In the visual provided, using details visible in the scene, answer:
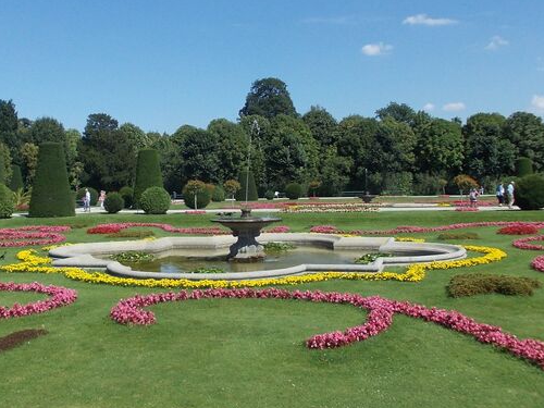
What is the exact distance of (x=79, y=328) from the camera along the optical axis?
8.57 metres

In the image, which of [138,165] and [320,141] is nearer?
[138,165]

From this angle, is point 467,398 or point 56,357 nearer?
point 467,398

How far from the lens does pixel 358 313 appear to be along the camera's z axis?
919 centimetres

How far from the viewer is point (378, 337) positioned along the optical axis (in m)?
7.87

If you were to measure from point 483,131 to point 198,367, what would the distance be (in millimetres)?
60115

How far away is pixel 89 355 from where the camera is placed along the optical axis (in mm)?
7407

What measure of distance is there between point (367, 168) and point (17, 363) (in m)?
56.5

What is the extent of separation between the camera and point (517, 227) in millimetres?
20032

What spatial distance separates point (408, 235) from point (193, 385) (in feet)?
50.1

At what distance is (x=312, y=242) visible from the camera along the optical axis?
18.8m

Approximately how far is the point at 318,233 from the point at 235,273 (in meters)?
10.3

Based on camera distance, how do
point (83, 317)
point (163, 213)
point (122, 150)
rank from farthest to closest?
point (122, 150) > point (163, 213) > point (83, 317)

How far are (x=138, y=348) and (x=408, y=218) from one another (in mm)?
20149

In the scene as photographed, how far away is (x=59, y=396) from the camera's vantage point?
6100mm

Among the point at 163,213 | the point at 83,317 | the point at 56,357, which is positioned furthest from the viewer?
the point at 163,213

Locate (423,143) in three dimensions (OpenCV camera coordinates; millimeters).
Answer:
(15756, -6371, 62770)

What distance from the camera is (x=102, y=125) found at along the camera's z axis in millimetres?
72256

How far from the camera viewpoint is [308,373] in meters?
6.73

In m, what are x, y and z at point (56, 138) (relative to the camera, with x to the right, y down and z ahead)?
(-28.36, -8.57, 76.58)

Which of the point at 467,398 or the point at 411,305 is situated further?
the point at 411,305

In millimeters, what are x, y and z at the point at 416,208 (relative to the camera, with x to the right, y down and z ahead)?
(8052, 227, 33888)

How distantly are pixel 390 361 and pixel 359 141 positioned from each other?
185ft
